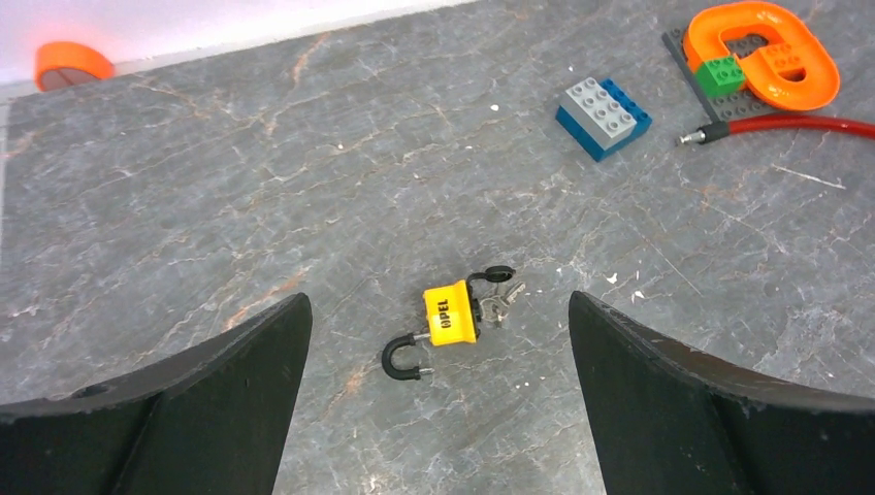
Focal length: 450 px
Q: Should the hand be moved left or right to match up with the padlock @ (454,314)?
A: right
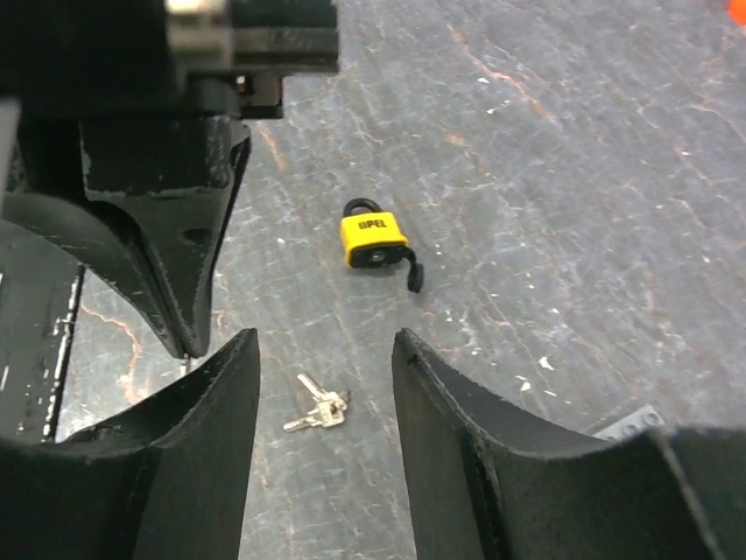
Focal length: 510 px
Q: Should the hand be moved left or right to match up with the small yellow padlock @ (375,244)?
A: right
